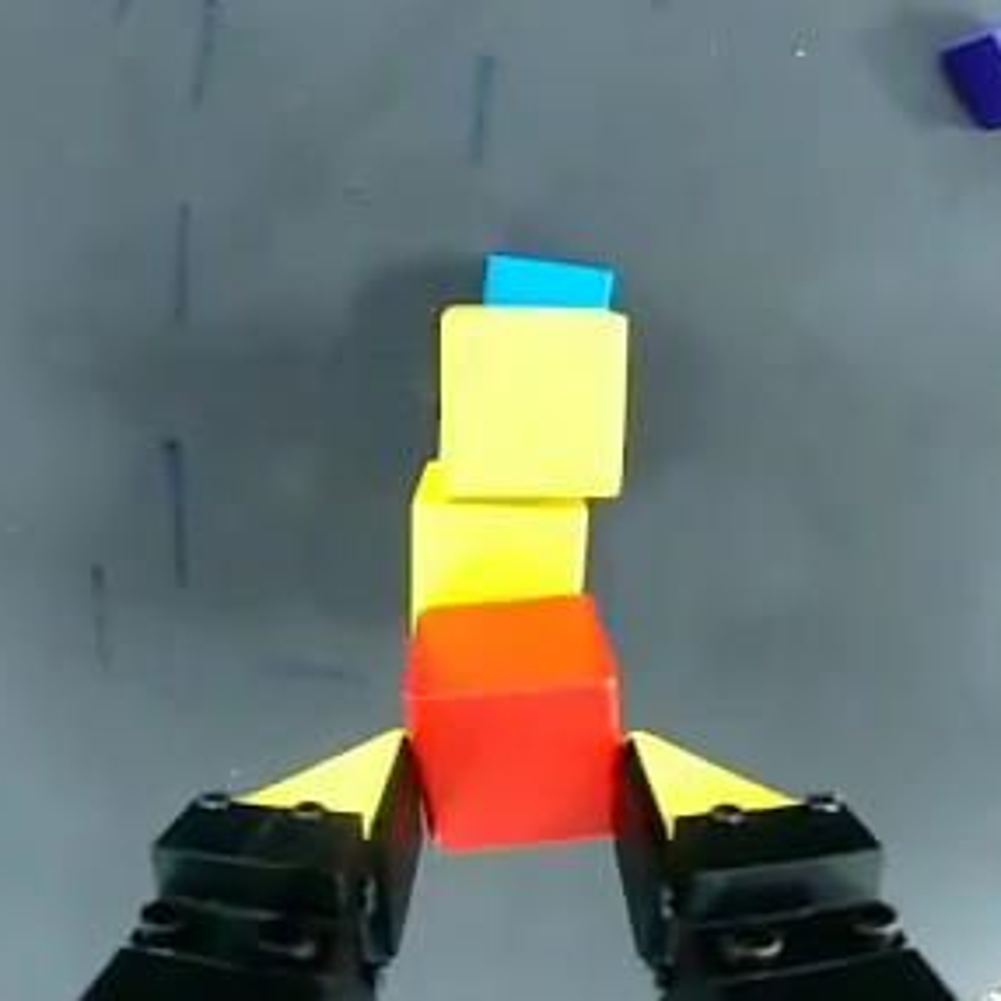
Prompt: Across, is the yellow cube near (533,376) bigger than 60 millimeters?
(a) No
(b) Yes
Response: a

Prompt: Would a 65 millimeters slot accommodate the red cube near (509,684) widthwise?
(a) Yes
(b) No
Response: a

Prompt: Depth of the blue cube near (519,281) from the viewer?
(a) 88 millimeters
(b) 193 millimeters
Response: b

